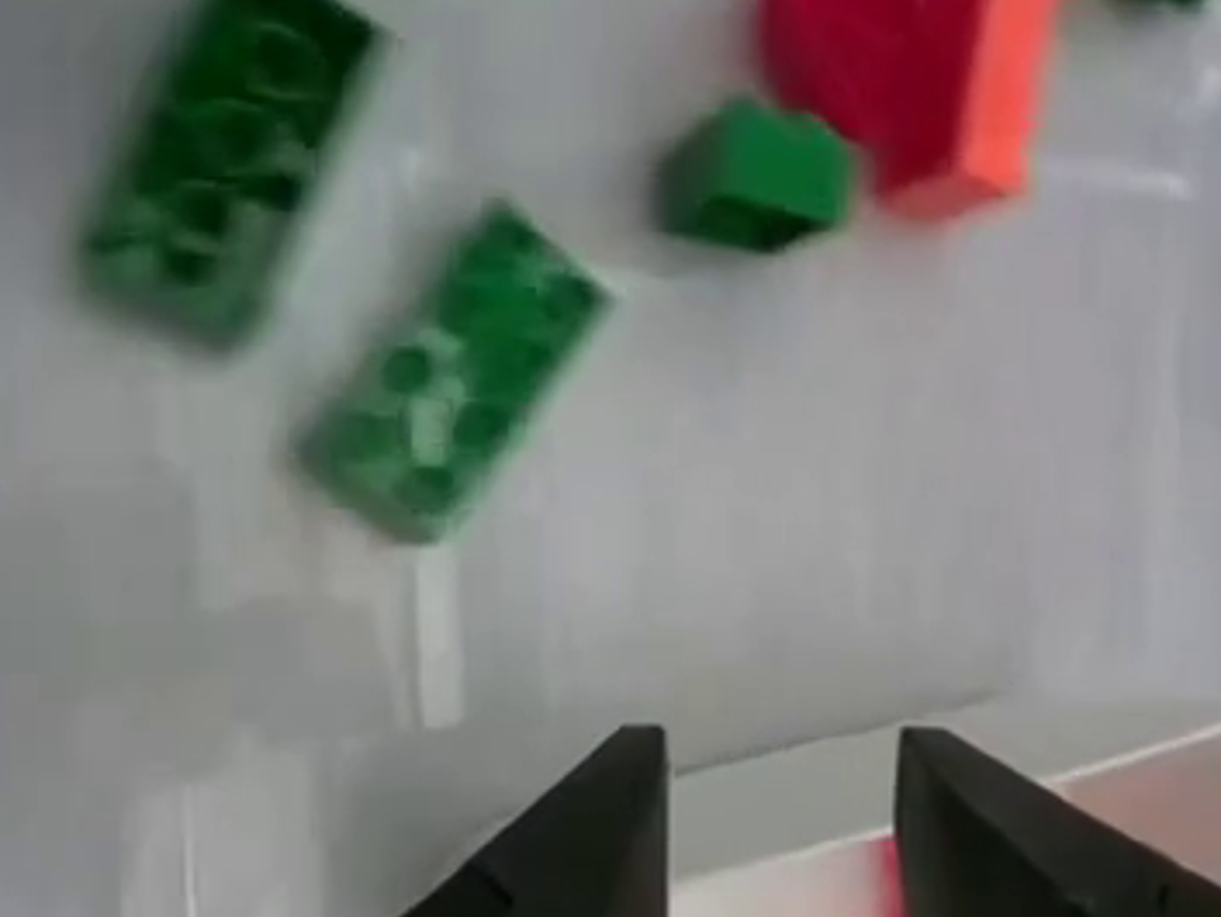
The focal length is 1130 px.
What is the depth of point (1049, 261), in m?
0.317
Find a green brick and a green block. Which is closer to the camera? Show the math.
Green brick: pixel (762, 174), depth ≈ 23.9 cm
Green block: pixel (209, 192), depth ≈ 20.5 cm
Depths: 20.5 < 23.9
Closer to the camera: green block
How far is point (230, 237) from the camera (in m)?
0.208
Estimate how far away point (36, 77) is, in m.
0.205
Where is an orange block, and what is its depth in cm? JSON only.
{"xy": [956, 167], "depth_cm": 26.3}
